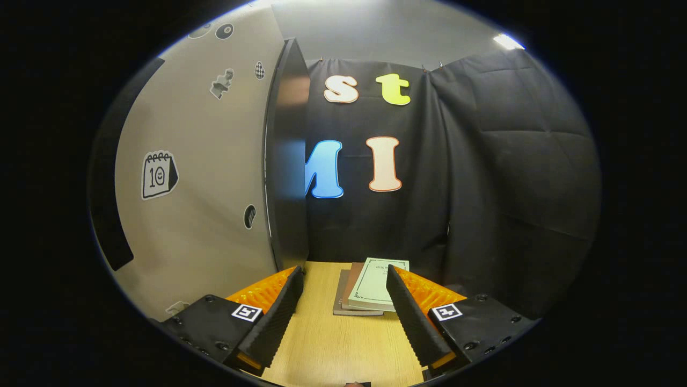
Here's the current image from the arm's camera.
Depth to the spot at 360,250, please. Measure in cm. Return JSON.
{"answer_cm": 88.8}
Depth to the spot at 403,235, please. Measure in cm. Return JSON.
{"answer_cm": 85.3}
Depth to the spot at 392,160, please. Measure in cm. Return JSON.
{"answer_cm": 83.9}
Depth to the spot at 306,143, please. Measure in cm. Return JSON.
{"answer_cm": 81.7}
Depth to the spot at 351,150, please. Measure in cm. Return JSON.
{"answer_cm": 83.5}
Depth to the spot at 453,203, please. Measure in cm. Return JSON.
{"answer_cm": 64.5}
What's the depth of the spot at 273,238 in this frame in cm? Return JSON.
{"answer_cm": 33.9}
